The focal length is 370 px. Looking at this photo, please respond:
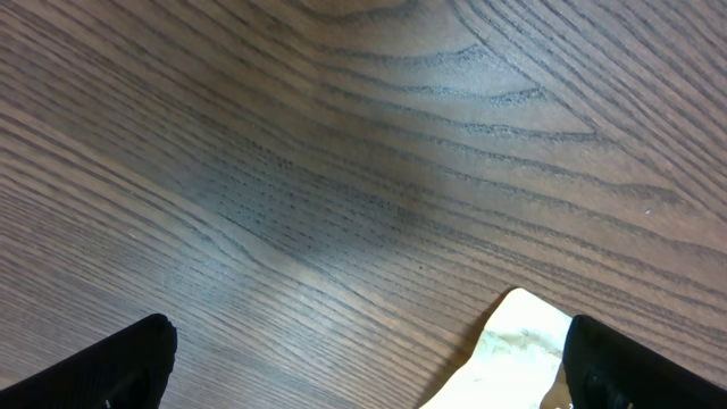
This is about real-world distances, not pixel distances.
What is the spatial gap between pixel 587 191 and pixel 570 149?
23mm

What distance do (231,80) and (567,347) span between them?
0.150m

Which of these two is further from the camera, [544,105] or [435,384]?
[435,384]

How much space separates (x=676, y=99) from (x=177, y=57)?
0.208 meters

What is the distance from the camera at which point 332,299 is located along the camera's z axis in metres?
0.193

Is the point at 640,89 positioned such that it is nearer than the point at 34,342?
Yes

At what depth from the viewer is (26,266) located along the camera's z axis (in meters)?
0.186

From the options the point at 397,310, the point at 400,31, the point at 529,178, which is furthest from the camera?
the point at 397,310

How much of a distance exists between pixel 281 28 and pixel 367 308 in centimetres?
13.8

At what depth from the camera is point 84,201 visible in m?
0.172

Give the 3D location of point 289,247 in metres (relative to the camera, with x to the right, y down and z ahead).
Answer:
(-0.037, 0.020, 0.181)

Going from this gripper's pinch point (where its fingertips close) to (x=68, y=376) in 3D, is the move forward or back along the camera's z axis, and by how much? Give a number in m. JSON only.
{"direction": "back", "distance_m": 0.032}

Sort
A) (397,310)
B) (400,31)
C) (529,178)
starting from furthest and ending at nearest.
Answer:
(397,310)
(529,178)
(400,31)

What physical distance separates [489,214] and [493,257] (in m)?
0.024

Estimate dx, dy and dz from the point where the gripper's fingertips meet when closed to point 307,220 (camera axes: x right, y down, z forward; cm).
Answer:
(-2.7, -2.6, 8.0)

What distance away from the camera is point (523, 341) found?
19.1cm

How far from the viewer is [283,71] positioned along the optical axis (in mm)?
150

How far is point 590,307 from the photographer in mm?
194

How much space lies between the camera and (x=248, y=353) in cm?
20.7

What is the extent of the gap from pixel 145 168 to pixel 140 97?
3.2 cm

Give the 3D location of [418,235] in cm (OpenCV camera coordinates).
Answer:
(2.6, 1.5, 17.8)

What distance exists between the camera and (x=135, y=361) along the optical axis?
79 mm

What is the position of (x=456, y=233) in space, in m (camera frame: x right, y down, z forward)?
(0.044, 0.013, 0.178)

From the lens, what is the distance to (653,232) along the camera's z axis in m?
0.178

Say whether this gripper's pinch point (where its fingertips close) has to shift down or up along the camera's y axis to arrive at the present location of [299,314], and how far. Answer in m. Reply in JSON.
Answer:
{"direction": "down", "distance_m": 0.024}

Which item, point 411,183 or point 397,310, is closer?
point 411,183

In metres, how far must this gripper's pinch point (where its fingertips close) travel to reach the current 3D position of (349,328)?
0.110
